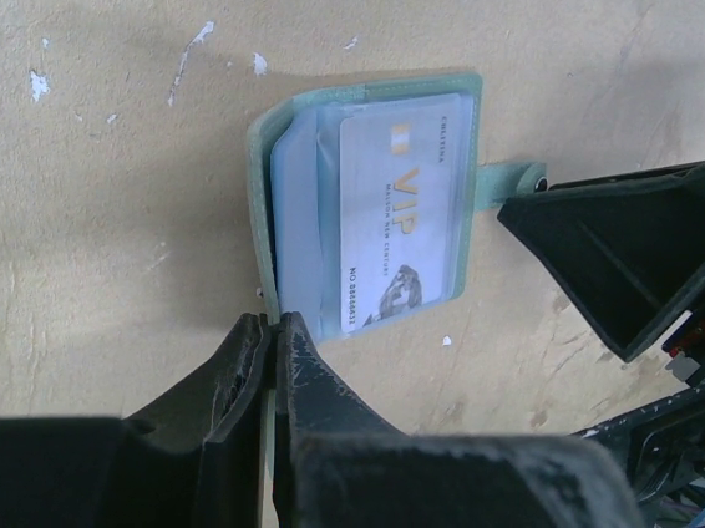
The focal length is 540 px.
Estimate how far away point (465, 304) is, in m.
0.266
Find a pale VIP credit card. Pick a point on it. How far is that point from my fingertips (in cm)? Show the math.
Where the fingertips would meet: at (275, 324), depth: about 14.8 cm
Pale VIP credit card: at (399, 163), depth: about 20.4 cm
Ahead = object depth - fingertip depth = 20.4 - 14.8 = 5.6 cm
Right of the fingertips: about 4.4 cm
Down from the fingertips: about -5.2 cm
Total distance = sqrt(ahead^2 + right^2 + down^2) = sqrt(5.6^2 + 4.4^2 + (-5.2)^2) = 8.8 cm
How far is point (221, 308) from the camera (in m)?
0.210
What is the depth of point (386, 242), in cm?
21.3
